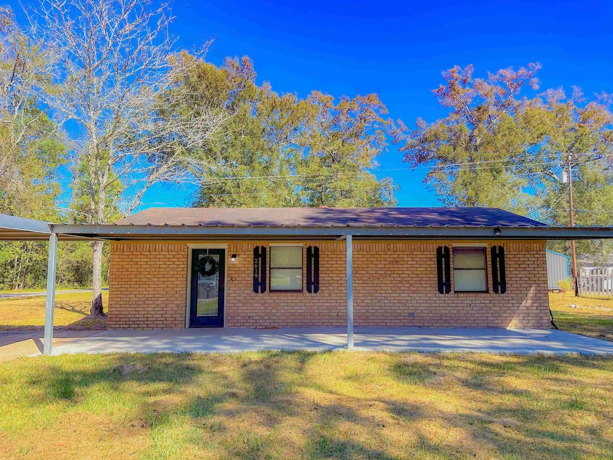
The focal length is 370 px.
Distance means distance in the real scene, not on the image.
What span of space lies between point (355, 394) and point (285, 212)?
674 cm

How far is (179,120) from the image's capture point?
16.2m

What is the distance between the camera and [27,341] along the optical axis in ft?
24.3

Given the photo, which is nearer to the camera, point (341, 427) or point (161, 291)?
point (341, 427)

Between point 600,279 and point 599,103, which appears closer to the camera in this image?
point 600,279

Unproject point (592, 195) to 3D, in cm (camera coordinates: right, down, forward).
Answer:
(1780, -213, 2334)

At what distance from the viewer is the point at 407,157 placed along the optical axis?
2745 cm

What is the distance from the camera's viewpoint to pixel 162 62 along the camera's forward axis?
1322 centimetres

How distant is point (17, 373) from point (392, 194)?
21.6 m

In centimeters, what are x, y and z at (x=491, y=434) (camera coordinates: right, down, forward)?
(172, 190, 349)

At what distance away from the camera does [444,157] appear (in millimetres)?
25559

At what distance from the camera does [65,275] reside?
2624 cm

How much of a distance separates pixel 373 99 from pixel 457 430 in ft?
82.2

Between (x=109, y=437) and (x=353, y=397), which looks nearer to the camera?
(x=109, y=437)

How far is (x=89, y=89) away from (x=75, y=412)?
452 inches

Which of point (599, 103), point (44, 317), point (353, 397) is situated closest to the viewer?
point (353, 397)

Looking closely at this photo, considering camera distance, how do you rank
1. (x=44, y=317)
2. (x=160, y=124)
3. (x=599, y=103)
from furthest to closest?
(x=599, y=103) → (x=160, y=124) → (x=44, y=317)

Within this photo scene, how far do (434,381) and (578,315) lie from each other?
31.0ft

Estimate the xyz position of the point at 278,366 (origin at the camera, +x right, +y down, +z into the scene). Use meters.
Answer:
(-0.42, 2.03, 5.59)

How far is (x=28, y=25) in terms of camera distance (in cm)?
1282

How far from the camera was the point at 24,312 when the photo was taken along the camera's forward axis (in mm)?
12100

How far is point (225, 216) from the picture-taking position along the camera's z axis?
9.74 m

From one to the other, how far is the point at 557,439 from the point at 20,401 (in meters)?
5.56
